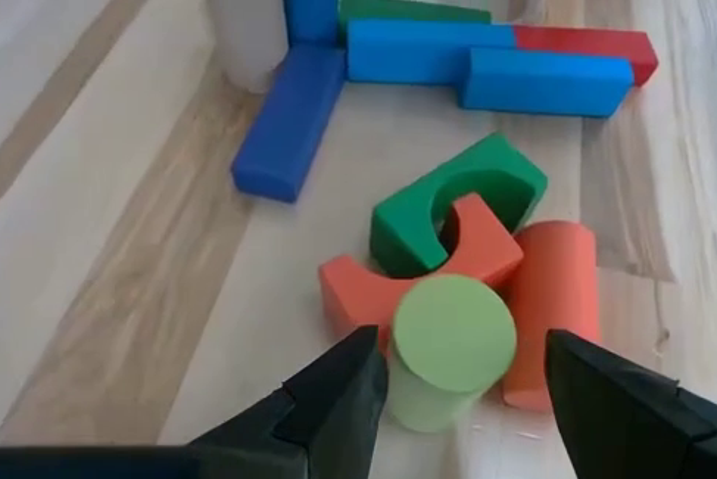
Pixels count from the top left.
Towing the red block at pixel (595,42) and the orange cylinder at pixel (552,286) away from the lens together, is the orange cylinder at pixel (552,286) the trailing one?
Yes.
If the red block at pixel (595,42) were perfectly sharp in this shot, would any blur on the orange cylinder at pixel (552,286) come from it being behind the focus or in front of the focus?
In front of the focus.
